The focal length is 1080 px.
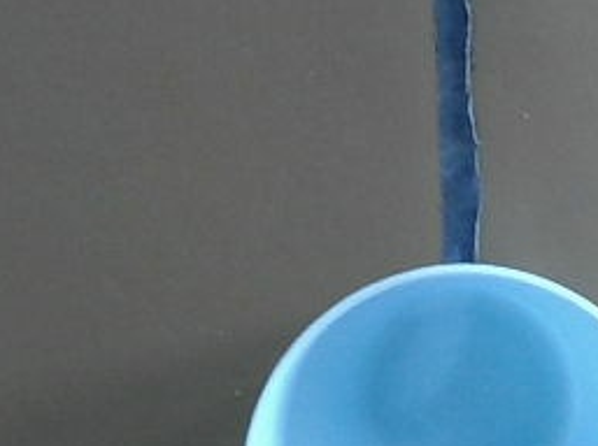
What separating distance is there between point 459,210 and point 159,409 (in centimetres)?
9.1

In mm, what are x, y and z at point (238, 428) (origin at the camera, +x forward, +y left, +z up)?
(276, 15, -52)

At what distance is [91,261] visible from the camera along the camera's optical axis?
11.02 inches

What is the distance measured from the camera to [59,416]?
0.928ft

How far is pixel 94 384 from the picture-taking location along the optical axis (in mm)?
281

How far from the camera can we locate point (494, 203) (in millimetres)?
264

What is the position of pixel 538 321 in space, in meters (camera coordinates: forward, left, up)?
(0.256, -0.057, -0.024)

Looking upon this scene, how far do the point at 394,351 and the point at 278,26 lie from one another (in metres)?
0.086

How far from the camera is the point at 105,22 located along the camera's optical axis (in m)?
0.277

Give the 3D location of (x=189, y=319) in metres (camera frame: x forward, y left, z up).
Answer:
(0.277, 0.027, -0.024)

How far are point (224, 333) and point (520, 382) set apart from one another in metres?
0.075

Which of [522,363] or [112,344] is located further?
[112,344]

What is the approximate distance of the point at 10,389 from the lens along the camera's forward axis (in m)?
0.284

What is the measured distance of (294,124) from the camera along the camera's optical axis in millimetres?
270

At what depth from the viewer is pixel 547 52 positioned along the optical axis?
260 mm

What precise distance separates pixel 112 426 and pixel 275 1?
4.54 inches

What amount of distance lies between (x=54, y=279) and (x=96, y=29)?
65mm

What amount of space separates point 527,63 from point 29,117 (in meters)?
0.127

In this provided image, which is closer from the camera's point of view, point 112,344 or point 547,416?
point 547,416

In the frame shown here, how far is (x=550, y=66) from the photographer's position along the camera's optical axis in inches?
10.24
